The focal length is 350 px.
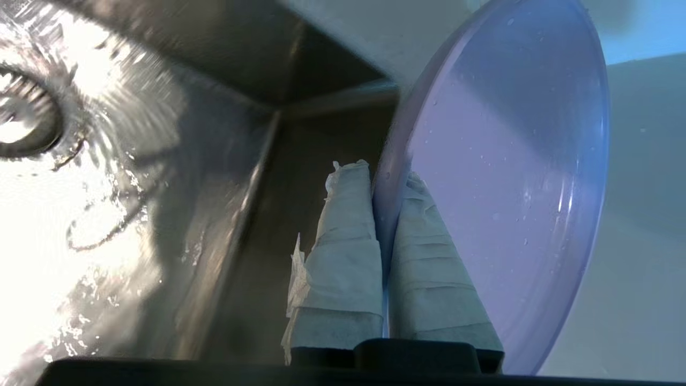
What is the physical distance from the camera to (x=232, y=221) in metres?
0.430

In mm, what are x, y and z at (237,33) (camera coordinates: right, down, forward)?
(-90, -135, 292)

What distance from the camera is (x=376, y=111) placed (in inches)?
11.93

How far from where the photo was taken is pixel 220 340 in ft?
1.316

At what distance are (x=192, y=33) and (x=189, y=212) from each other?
19.4 cm

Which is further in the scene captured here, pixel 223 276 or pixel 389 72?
pixel 223 276

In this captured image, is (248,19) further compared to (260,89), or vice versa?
(260,89)

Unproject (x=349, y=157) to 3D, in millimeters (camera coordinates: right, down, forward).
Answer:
(5, -32, 318)

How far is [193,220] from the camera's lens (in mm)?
404

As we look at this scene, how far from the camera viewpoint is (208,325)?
0.420 meters

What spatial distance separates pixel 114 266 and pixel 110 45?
0.737 ft

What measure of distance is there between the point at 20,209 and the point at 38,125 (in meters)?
0.080

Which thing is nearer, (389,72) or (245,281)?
(389,72)

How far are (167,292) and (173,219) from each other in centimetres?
8.4

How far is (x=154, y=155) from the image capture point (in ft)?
1.232

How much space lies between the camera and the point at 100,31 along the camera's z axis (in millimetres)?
335

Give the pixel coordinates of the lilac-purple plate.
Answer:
(509,161)

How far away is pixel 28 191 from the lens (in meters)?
0.319
